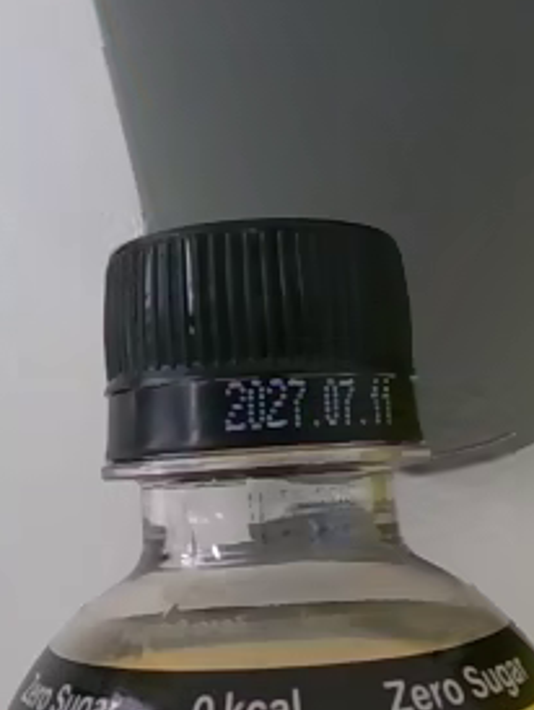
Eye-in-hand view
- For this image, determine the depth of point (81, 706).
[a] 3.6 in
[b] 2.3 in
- a
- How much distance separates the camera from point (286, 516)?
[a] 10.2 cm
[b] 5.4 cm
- a
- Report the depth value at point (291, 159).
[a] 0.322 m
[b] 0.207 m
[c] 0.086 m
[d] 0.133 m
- b
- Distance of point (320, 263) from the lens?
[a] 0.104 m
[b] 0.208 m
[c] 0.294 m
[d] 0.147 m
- a
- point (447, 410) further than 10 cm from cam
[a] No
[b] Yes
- b
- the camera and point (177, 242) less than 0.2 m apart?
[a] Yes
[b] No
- a
